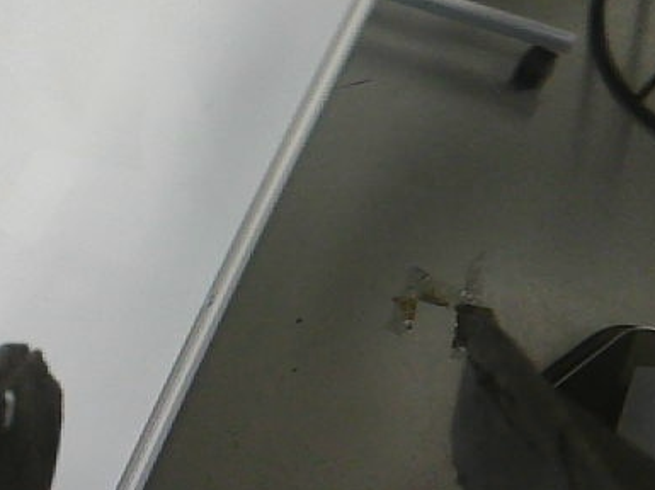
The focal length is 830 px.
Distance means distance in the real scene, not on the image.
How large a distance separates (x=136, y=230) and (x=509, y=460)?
346mm

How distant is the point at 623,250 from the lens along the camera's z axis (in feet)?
3.78

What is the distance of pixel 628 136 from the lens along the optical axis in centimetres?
120.6

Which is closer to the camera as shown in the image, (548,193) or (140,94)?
(140,94)

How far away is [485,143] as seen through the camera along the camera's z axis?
1209mm

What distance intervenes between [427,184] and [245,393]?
0.39 m

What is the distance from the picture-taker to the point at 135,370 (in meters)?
0.44

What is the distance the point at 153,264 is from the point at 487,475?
0.35 metres

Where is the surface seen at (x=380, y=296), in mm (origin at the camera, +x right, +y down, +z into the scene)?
(71, 70, 1143)

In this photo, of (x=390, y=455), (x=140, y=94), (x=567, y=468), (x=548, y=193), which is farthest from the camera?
(x=548, y=193)

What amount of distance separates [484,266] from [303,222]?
0.25 metres

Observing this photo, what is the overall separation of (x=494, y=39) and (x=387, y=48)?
0.16 meters

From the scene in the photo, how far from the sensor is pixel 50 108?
1.222 feet

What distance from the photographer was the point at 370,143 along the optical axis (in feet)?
3.98

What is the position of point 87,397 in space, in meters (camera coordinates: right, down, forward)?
(-0.122, 0.077, 0.418)

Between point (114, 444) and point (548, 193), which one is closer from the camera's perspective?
point (114, 444)

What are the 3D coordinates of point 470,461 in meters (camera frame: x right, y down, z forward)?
(0.019, 0.029, 0.114)

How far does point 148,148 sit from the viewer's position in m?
0.42

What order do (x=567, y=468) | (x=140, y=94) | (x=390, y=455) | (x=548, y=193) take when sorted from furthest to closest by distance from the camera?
(x=548, y=193), (x=390, y=455), (x=140, y=94), (x=567, y=468)

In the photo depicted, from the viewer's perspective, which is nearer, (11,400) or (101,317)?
(11,400)

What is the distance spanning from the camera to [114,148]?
40.5cm

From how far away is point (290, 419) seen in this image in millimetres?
1097

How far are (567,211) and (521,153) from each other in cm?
10.3
